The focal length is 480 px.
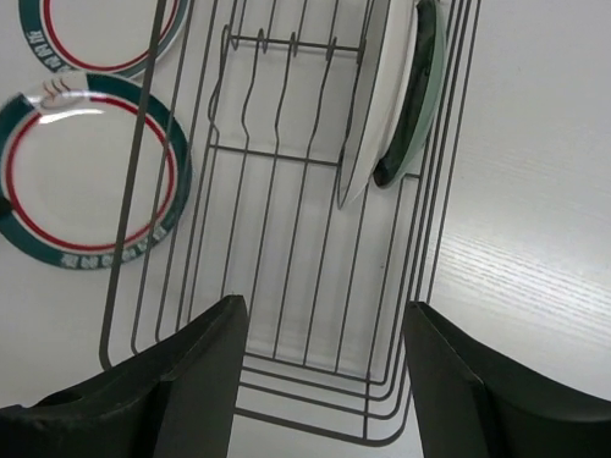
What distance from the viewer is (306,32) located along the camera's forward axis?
1.583 ft

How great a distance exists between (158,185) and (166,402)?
16.16 inches

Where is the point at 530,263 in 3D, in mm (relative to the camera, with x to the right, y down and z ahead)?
(205, 31, 424)

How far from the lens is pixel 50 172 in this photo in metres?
0.538

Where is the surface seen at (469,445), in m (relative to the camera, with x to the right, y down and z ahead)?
(0.028, 0.037, 0.079)

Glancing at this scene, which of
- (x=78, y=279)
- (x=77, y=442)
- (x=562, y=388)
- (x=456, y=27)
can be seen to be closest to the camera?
(x=77, y=442)

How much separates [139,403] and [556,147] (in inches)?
17.54

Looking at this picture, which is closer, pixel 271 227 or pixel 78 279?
pixel 271 227

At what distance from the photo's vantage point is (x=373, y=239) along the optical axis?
457mm

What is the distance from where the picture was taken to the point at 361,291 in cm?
45.7

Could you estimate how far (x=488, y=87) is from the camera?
441mm

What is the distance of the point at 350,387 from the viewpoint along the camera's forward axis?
1.496ft

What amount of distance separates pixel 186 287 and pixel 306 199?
0.502 feet

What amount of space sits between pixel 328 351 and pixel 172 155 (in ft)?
0.831

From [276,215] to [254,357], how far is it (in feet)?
0.467

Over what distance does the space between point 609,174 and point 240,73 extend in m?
0.363

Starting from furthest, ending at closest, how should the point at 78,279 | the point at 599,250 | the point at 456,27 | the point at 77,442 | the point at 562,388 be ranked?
the point at 78,279 > the point at 456,27 > the point at 599,250 > the point at 562,388 > the point at 77,442

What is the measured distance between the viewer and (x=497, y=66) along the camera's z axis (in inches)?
17.32

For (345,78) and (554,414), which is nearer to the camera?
(554,414)

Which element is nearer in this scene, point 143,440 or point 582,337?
point 143,440

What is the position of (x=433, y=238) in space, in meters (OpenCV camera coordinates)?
(0.120, 0.009, 0.445)

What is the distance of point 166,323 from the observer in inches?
19.69

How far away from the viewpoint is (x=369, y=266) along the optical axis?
1.497 ft
